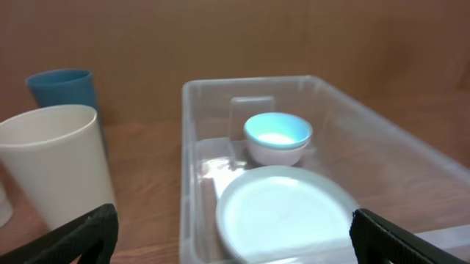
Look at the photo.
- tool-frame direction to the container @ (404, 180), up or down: down
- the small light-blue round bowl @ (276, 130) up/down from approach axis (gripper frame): down by 5.4 inches
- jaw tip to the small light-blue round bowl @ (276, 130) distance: 15.7 inches
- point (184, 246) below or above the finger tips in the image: below
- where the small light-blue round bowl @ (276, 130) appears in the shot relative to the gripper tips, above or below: above
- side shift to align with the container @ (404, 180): right by 8.6 inches
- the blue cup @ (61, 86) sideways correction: left by 10.2 inches
